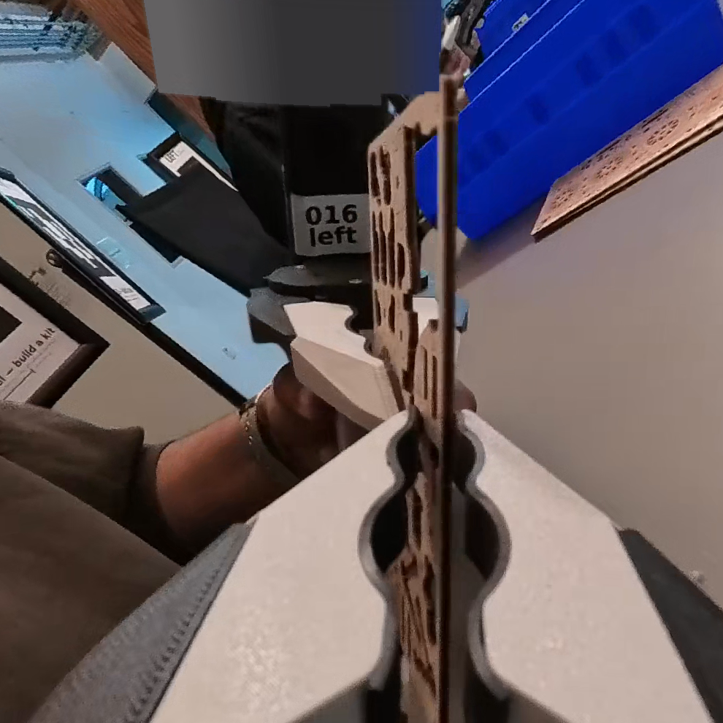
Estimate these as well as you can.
Question: Distance from the spot at (607, 360) to the blue bin seen at (587, 68)? Use a full sentence.
Answer: Between the blue bin seen at (587, 68) and the spot at (607, 360), the distance is 11.6 inches.

Question: the blue bin seen at (587, 68) further than 40 inches from cam
Yes or no?
Answer: No

Question: The spot at (122, 307) is how far from the camera? Use a full sentence.
Answer: The camera sees the spot at (122, 307) at a depth of 37.6 inches.

Question: Say the depth of the spot at (72, 127). Tell me briefly.
Answer: The camera depth at the spot at (72, 127) is 202.9 inches.

